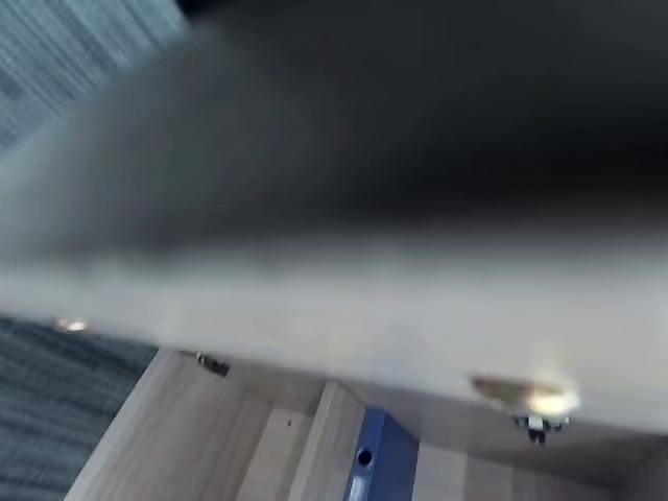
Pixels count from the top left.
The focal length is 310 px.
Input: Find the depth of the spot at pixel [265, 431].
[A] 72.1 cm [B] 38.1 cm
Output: A
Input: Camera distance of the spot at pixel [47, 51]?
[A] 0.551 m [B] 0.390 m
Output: A
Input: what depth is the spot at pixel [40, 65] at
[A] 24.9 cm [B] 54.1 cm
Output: B
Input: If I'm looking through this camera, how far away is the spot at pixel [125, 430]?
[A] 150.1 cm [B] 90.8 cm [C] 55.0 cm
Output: C
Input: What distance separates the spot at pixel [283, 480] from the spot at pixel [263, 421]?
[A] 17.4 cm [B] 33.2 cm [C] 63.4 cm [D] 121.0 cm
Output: A
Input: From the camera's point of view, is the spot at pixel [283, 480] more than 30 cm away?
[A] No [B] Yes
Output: B
